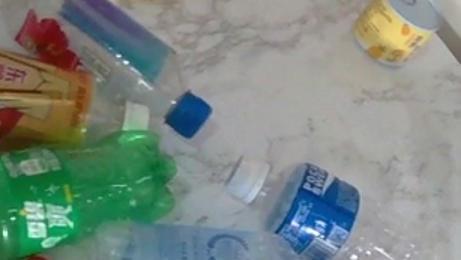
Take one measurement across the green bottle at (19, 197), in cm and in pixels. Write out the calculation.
Physical size ~ 5.6 cm
Edges: (9, 153), (33, 253)
Size in the image = sqrt((33 - 9)**2 + (253 - 153)**2) = 103 px
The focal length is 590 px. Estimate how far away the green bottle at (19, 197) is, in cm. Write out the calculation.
Depth = focal length * physical size / size in the image = 590 * 5.6 / 103 = 32.1 cm
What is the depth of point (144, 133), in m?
0.385
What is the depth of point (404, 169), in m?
0.562
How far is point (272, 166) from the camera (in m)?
0.484
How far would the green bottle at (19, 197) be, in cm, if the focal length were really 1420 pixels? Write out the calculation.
Depth = focal length * physical size / size in the image = 1420 * 5.6 / 103 = 77.2 cm
